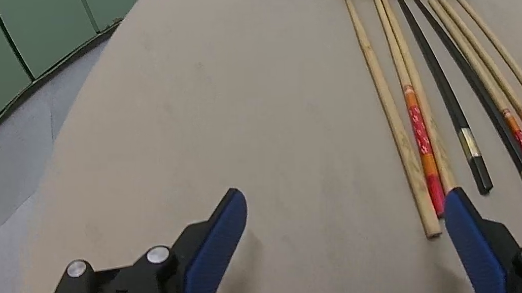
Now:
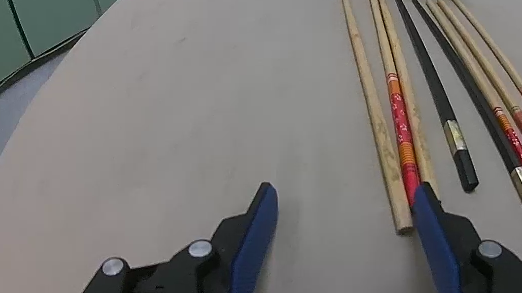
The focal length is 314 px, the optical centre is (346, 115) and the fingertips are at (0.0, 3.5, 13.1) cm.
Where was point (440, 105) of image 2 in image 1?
[453, 113]
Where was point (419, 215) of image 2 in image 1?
[452, 223]
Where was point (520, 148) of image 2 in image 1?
out of view
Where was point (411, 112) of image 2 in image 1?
[428, 124]
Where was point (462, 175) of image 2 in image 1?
[478, 180]
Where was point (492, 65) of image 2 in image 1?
[497, 65]
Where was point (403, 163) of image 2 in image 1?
[428, 175]
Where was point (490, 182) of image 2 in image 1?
[503, 184]
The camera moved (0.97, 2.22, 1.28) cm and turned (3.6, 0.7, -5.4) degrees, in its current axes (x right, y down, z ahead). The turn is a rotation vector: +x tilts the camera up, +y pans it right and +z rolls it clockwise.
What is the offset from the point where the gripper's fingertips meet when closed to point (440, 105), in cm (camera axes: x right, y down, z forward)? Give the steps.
Same point in image 1: (453, 113)
Lens distortion: small
Corrected for the turn = (453, 113) rotated by (-3.6, -0.7, 5.4) degrees = (448, 143)
Parallax in y = 143 - 105 = 38 px
Pixels from centre = 143 - 115 = 28 px
Depth = (focal length * move down - pixels from centre * move ahead) / parallax = (314 * 2.22 - 28 * 1.28) / 38 = (697.08 - 35.84) / 38 = 661.24 / 38 = 17.4 cm
Right of the camera ~ 5.4 cm
Down from the camera ~ -0.6 cm
From the fingertips = (right, down, depth) - fingertips = (5.4, -0.6, 17.4) - (0.0, 3.5, 13.1) = (5.4, -4.1, 4.3) cm
Between the fingers? no
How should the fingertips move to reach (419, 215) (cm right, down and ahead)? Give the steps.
Same point in image 1: (452, 223)
Lens distortion: too large to triangulate
Estimated depth ~ 11.2 cm
Right of the camera ~ 2.8 cm
Down from the camera ~ 3.8 cm
From the fingertips = (right, down, depth) - fingertips = (2.8, 3.8, 11.2) - (0.0, 3.5, 13.1) = (2.8, 0.3, -1.9) cm
Between the fingers? maybe
